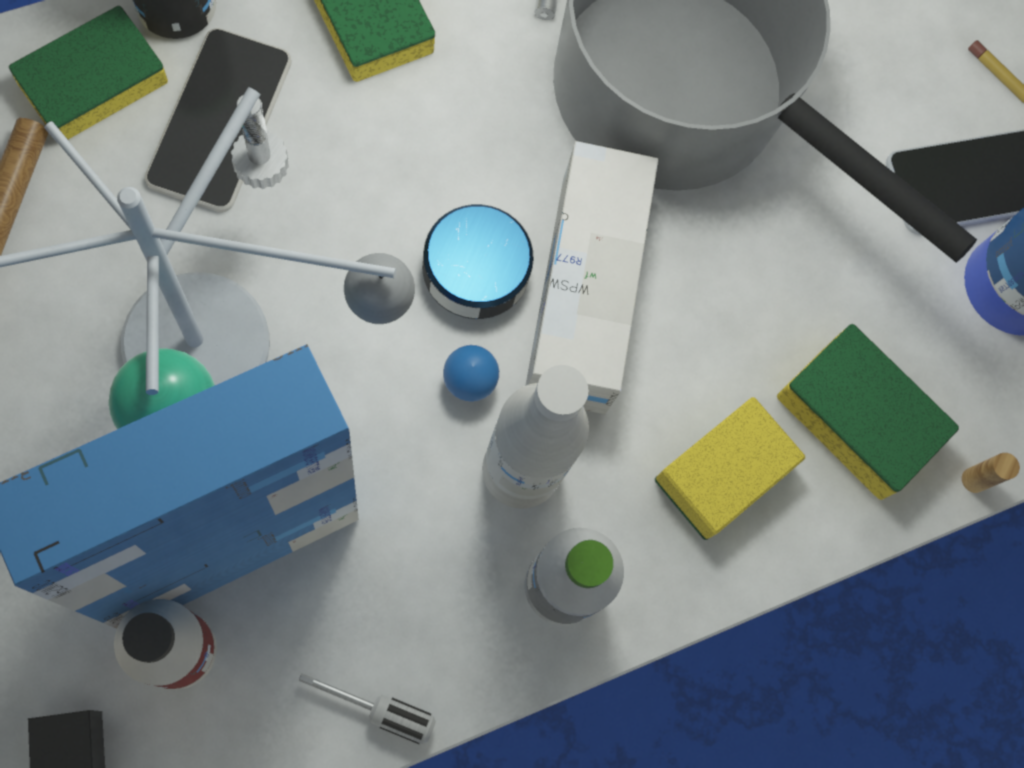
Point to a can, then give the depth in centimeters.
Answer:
[477,261], 97.4 centimeters

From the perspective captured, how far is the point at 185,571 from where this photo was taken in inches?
31.84

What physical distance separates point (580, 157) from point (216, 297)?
0.295 metres

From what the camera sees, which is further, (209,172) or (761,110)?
(761,110)

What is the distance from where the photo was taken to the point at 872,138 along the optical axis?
42.35 inches

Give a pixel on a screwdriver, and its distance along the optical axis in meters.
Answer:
(386, 712), 0.893 meters

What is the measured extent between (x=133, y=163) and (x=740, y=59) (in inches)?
19.90

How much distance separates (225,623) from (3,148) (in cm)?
41.1

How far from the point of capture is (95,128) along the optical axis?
1.010 meters

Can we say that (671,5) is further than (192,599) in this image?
Yes

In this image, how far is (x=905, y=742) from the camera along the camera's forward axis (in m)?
1.734

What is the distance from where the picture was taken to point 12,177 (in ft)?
3.172

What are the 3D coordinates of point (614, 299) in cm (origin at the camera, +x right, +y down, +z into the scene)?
(7.5, -6.2, 94.0)

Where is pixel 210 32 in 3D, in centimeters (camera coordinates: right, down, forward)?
(-24.3, -28.4, 103.3)

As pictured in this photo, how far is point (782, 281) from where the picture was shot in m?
1.033

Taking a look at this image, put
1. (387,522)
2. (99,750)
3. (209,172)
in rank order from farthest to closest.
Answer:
(387,522)
(99,750)
(209,172)

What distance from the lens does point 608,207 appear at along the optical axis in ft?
3.148

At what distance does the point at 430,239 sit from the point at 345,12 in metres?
0.206

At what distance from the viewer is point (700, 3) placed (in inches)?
42.90
